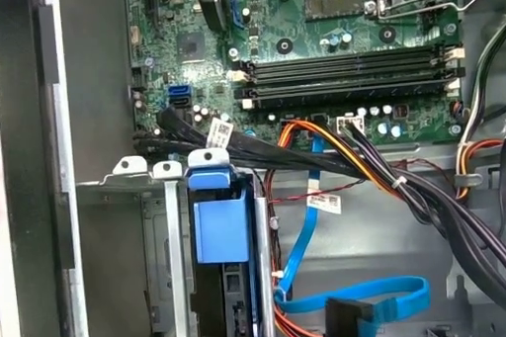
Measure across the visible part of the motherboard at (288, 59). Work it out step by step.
True span ≈ 23.9 cm
Edges: (131, 59), (461, 59)
Apparent span = 461 - 131 = 330 px
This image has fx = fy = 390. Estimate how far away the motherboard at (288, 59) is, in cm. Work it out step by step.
Depth = focal length * true span / apparent span = 390 * 23.9 / 330 = 28.2 cm
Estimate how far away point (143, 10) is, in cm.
30.4
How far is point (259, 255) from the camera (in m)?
0.175
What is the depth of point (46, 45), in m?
0.158
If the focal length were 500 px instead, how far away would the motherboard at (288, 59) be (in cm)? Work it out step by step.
Depth = focal length * true span / apparent span = 500 * 23.9 / 330 = 36.2 cm
